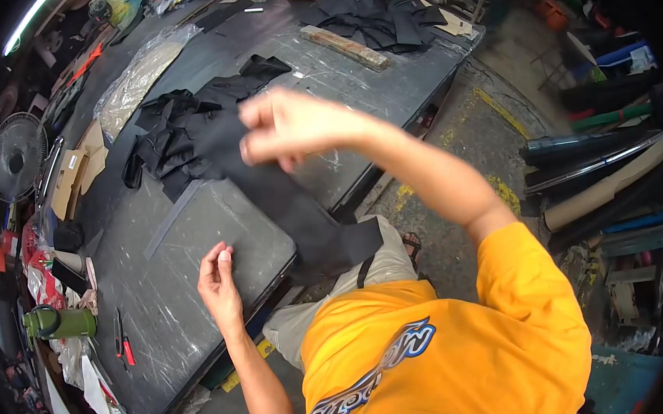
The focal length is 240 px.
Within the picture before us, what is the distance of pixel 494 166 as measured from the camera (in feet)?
4.449

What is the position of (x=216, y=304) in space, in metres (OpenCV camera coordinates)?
(-0.179, 0.151, 0.320)

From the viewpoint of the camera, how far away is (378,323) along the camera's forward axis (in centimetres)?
32.6

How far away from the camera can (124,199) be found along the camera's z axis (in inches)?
19.10

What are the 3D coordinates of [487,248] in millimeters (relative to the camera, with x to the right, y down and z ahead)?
(183, 46, 232)

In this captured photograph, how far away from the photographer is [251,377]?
1.038 feet

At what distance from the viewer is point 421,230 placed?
124.7 centimetres

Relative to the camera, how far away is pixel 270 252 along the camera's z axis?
406 millimetres

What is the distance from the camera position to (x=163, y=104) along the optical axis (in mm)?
452

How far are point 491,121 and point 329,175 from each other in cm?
164.7

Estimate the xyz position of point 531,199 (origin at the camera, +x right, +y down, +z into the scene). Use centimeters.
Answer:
(145.2, -7.8, 128.6)

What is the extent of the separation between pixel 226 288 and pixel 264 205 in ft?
0.515

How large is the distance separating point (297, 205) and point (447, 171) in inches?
7.53

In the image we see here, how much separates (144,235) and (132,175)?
16.9cm

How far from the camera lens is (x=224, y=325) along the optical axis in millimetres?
320

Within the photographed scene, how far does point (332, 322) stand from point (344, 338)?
0.149 feet

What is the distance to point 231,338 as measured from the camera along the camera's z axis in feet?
1.052
